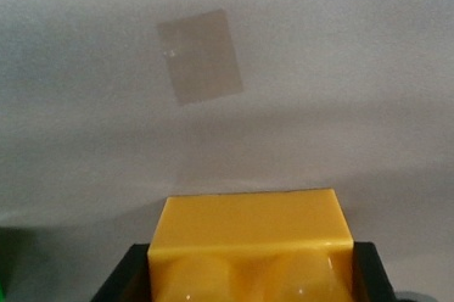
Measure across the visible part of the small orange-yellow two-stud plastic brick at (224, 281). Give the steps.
Physical size ≈ 6.1 cm
Edges: (151, 285), (350, 275)
Size in the image = √((350 − 151)² + (285 − 275)²) = 199 px
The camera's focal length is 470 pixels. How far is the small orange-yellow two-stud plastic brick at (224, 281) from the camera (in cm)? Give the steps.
Depth = focal length × physical size ÷ size in the image = 470 × 6.1 ÷ 199 = 14.4 cm
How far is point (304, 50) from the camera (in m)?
0.172
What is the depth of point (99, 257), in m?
0.181
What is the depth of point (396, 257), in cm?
19.1
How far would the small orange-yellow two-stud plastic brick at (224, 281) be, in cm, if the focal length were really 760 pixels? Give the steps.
Depth = focal length × physical size ÷ size in the image = 760 × 6.1 ÷ 199 = 23.3 cm
